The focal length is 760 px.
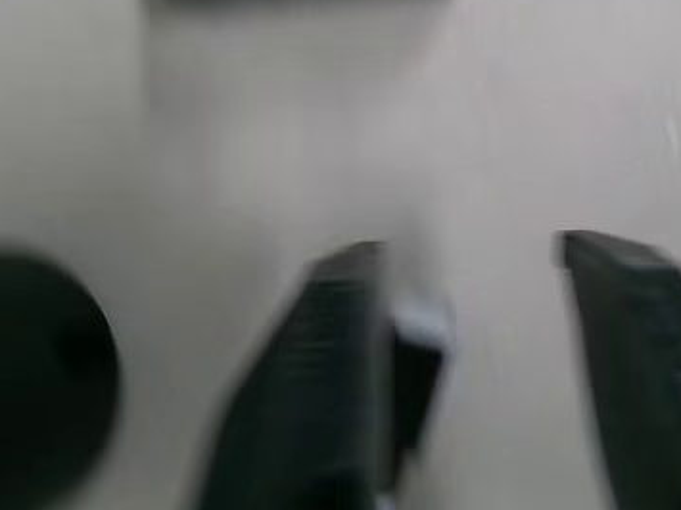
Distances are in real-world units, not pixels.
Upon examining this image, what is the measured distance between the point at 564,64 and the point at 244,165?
6.7 cm

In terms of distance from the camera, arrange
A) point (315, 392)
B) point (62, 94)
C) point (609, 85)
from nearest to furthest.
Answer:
point (315, 392), point (609, 85), point (62, 94)

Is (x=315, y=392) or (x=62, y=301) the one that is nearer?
(x=315, y=392)

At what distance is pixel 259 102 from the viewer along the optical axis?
15.3cm

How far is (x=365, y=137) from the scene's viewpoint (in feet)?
0.49

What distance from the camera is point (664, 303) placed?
2.95 inches

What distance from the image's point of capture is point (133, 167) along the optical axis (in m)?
0.16

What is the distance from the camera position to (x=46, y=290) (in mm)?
157

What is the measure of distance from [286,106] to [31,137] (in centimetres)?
5.7

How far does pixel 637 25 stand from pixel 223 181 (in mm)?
87

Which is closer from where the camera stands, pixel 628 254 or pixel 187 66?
pixel 628 254

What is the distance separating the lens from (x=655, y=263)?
0.268ft

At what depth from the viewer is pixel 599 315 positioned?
0.282ft

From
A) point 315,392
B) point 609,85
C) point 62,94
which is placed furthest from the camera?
point 62,94

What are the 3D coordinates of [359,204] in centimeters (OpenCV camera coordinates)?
(0.4, -1.0, 15.1)

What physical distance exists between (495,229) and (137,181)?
0.245 feet

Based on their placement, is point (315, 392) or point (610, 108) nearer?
point (315, 392)

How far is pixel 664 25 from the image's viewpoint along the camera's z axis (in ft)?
0.45

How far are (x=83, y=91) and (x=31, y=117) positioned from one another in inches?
0.53

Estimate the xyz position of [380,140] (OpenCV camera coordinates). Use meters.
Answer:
(0.008, -0.023, 0.149)

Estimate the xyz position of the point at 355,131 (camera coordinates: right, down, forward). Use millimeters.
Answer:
(3, -25, 149)

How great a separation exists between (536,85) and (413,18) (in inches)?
1.08

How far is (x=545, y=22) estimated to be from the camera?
5.52 inches
